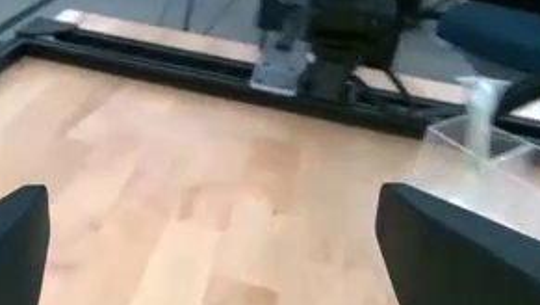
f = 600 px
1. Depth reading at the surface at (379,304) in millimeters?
461
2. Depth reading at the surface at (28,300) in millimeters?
92
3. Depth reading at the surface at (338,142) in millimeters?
652
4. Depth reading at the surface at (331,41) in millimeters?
675
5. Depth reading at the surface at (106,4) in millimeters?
3313
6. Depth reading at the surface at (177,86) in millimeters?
693
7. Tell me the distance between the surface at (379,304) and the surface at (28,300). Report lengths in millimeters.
394
